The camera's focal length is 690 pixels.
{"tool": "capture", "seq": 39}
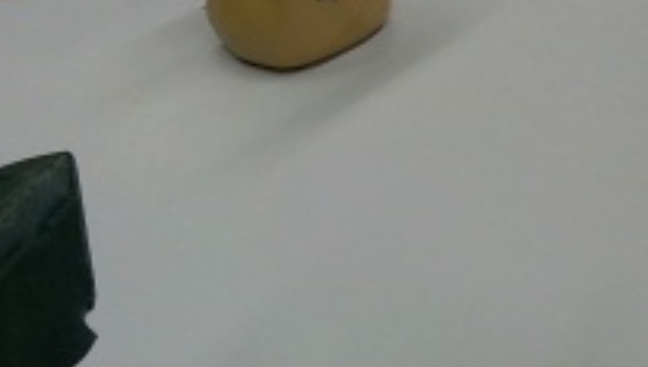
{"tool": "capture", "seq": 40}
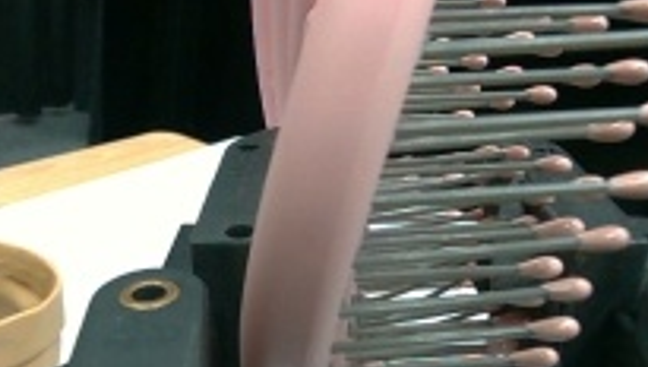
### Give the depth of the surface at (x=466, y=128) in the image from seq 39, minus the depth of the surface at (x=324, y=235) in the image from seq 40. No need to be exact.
0.19 m.

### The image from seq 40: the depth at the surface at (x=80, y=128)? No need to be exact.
2.50 m.

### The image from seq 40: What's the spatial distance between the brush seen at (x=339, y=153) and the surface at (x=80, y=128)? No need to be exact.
2.59 m.

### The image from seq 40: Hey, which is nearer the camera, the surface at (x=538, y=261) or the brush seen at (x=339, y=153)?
The brush seen at (x=339, y=153).

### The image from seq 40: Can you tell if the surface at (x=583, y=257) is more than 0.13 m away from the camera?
No.

